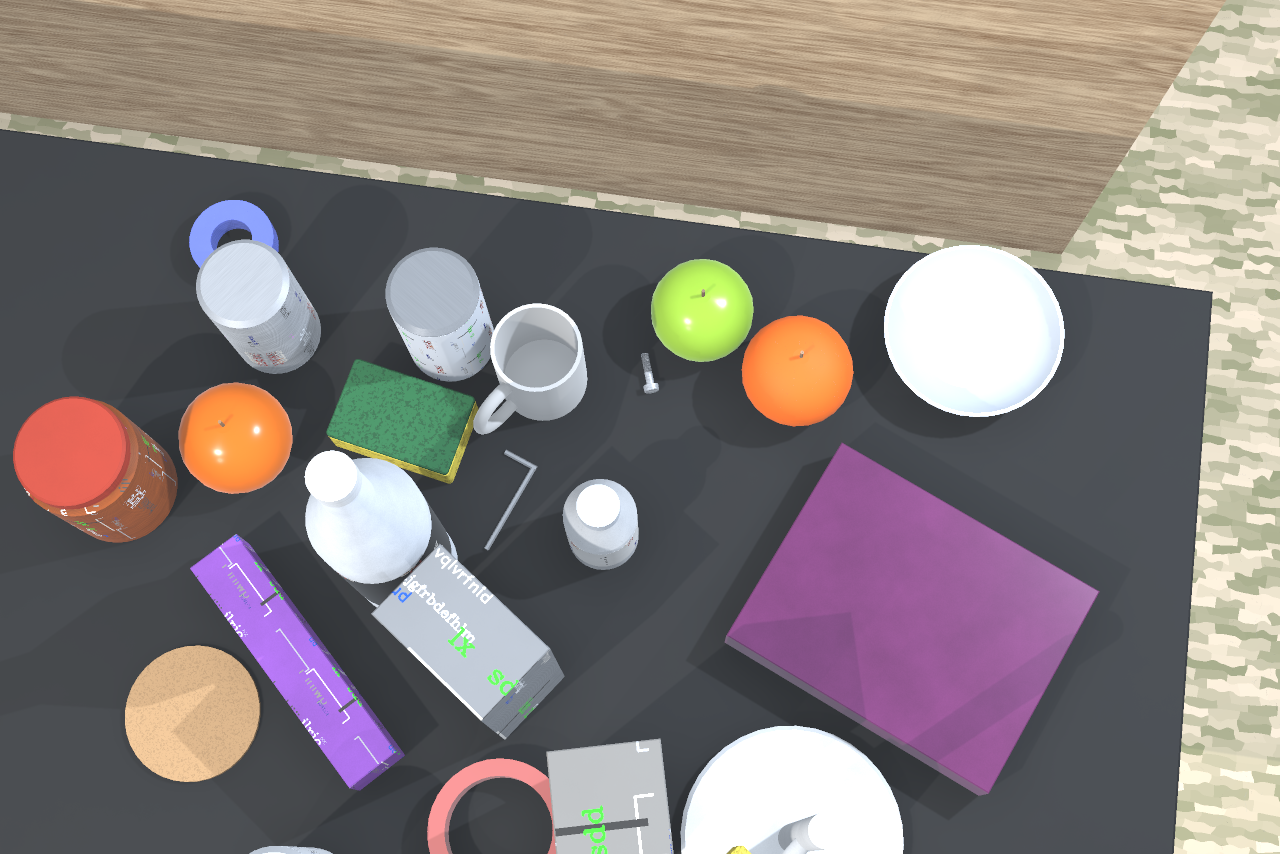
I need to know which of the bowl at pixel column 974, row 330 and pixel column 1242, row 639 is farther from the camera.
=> pixel column 1242, row 639
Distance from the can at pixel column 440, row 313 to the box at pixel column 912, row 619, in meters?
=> ~0.4 metres
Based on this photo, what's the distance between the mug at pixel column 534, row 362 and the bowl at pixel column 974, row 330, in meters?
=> ~0.3 metres
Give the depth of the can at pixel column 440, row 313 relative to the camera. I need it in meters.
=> ~1.2 metres
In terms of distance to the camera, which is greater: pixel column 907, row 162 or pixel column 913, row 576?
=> pixel column 907, row 162
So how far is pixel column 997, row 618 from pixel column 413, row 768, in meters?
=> ~0.4 metres
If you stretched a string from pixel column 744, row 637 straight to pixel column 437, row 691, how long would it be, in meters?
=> ~0.2 metres
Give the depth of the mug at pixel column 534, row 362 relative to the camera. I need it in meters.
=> ~1.3 metres
